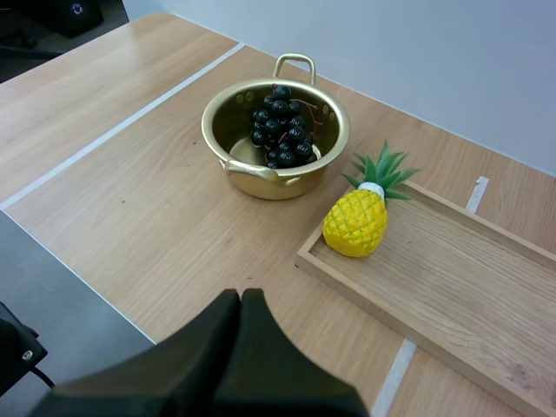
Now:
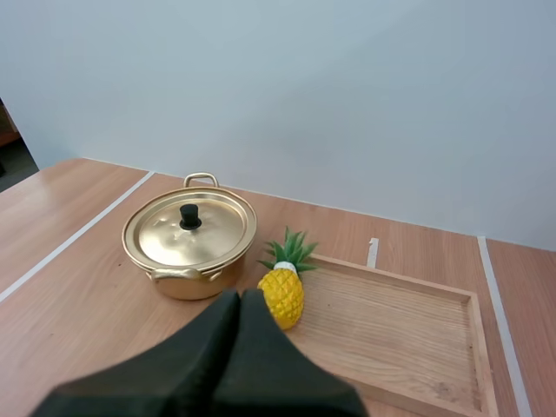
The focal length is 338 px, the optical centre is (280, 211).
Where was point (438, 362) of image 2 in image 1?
[522, 342]
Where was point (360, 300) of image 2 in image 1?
[447, 246]
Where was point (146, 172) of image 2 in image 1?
[236, 43]
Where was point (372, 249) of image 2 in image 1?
[477, 190]
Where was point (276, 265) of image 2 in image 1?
[363, 185]
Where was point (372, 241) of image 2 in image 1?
[480, 180]
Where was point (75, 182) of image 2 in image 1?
[161, 42]
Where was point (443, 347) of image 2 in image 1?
[534, 327]
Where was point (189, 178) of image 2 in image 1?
[283, 59]
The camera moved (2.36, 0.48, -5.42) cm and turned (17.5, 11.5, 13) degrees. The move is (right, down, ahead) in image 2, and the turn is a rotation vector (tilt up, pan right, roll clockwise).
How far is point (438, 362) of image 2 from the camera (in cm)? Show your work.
Same point in image 1: (522, 342)
Lens distortion: small
Corrected for the turn = (522, 342) rotated by (-17.5, -11.5, -13) degrees = (491, 396)
Disparity in x = 491 - 438 = 53 px
Pixels from centre = 491 - 280 = 211 px
Depth = (focal length * move right - pixels from centre * move ahead) / disparity = (338 * 2.36 - 211 * (-5.42)) / 53 = (797.68 - (-1143.62)) / 53 = 1941.3 / 53 = 36.6 cm
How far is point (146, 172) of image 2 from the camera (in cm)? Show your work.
Same point in image 1: (236, 43)
Lens distortion: small
Corrected for the turn = (236, 43) rotated by (-17.5, -11.5, -13) degrees = (147, 173)
Disparity in x = 147 - 146 = 1 px, too small to triangulate
Depth: about 68.6 cm
